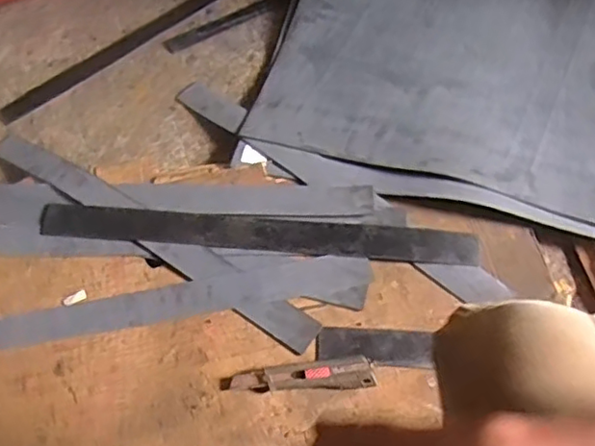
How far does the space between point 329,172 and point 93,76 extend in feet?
1.508

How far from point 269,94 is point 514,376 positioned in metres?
0.735

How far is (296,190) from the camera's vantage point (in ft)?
2.978

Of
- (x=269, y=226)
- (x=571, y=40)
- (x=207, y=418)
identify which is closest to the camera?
(x=207, y=418)

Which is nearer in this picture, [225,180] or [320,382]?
[320,382]

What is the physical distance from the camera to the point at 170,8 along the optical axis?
1131 mm

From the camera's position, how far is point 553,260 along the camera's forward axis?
2.830 feet

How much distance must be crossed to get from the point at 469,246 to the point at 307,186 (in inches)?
9.64

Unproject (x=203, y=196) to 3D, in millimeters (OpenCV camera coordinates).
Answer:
(-137, -39, 904)

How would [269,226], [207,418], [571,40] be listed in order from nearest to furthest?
[207,418] → [269,226] → [571,40]

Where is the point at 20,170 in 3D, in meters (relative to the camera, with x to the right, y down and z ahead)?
(-0.434, -0.082, 0.968)

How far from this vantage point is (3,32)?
109.5cm

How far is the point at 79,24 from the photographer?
1.099 meters

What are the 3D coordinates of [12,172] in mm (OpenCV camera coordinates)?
(-445, -79, 965)

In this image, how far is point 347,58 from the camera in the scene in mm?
1032

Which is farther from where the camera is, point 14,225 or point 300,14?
point 300,14

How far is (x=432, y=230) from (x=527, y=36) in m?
0.428

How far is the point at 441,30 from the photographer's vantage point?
1.078 m

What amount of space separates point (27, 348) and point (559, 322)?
68.8 cm

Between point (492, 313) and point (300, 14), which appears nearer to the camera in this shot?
point (492, 313)

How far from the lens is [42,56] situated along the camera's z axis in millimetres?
1074

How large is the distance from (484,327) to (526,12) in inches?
33.85

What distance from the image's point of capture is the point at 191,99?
1018 mm
